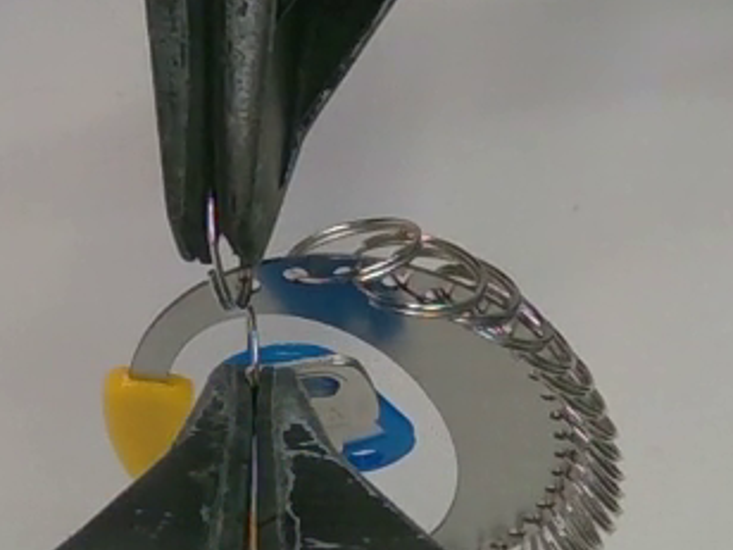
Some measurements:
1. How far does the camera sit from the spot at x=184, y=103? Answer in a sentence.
The spot at x=184, y=103 lies at roughly 5.8 in from the camera.
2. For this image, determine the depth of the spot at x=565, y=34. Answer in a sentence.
From the lens, the spot at x=565, y=34 is about 18.8 in away.
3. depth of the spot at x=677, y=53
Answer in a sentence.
In camera coordinates, the spot at x=677, y=53 has a depth of 17.4 in.
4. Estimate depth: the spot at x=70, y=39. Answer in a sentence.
From the lens, the spot at x=70, y=39 is about 27.7 in away.
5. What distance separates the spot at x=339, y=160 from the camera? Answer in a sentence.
Measured from the camera, the spot at x=339, y=160 is 19.8 in away.
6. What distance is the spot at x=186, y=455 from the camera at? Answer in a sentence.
Along the camera's viewing axis, the spot at x=186, y=455 is 4.2 in out.
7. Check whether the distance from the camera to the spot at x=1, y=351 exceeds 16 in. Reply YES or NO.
YES
